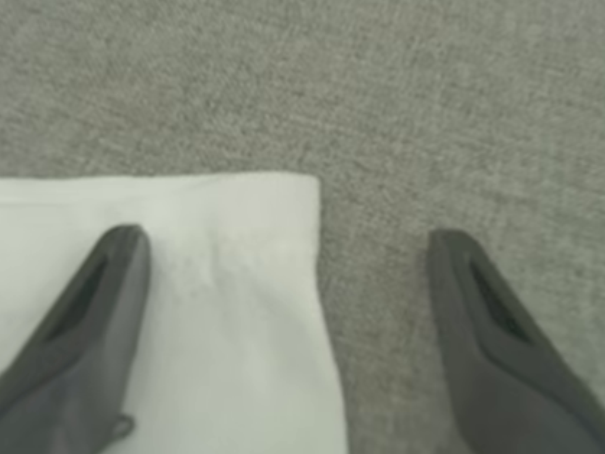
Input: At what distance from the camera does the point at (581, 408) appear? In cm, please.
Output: I'd say 7.7 cm.
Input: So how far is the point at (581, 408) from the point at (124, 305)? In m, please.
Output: roughly 0.055 m
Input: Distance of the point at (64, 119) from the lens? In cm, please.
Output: About 12.0 cm.
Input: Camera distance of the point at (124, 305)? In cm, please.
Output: Maybe 9.3 cm.
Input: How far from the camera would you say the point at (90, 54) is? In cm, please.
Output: Roughly 12.8 cm from the viewpoint.
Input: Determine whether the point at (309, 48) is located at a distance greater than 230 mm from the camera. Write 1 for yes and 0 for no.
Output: 0
